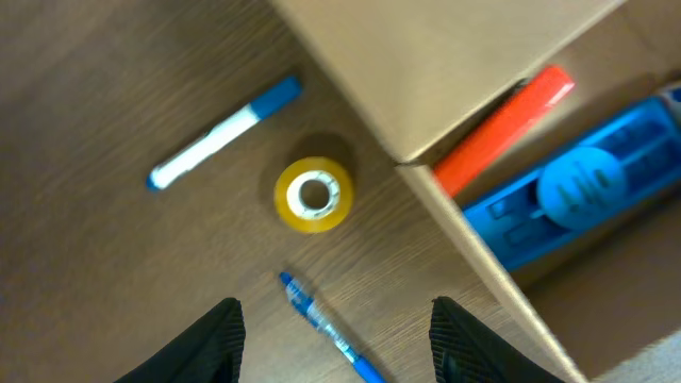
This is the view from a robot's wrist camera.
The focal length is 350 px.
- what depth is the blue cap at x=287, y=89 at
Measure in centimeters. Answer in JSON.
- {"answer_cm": 25.1}
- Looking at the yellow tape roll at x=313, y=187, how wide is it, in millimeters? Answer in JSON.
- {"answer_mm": 56}
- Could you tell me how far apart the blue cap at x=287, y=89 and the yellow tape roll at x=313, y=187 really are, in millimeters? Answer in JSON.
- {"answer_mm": 74}
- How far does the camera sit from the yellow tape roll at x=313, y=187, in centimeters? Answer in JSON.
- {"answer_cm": 26.4}
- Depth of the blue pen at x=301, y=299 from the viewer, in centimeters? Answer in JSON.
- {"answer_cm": 26.6}
